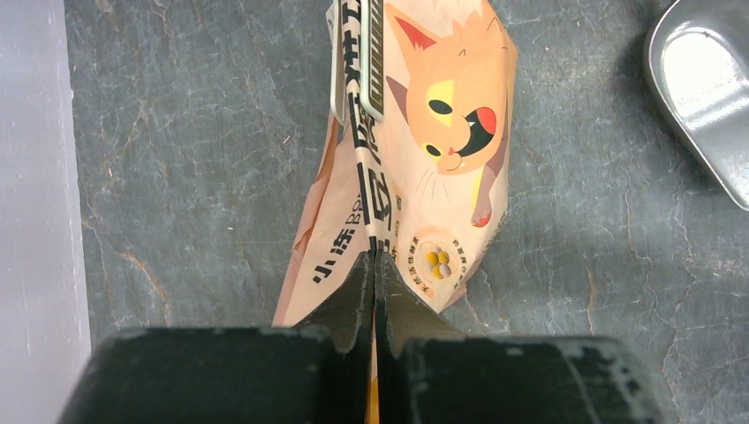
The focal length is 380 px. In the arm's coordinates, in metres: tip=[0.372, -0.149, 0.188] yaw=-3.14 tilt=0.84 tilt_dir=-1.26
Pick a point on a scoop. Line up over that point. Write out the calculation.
Scoop: pixel (698, 37)
Going straight down, the gripper lands at: (403, 243)
Offset right in the picture ≈ 0.166 m
Offset up in the picture ≈ 0.127 m
Picture right, in the arm's axes = (cos(yaw), sin(yaw)) = (cos(-3.14), sin(-3.14)) = (-1.000, -0.002)
Picture up, in the arm's axes = (-sin(yaw), cos(yaw)) = (0.002, -1.000)
Move = offset right · picture right + offset up · picture up = 0.166 · (-1.000, -0.002) + 0.127 · (0.002, -1.000) = (-0.166, -0.127) m
Target = tip + move = (0.372, -0.149) + (-0.166, -0.127) = (0.206, -0.276) m
Length of the move = √((-0.166)² + (-0.127)²) = 0.209 m
Already lined up (within 0.02 m)? 0.209 ≥ 0.02, so no
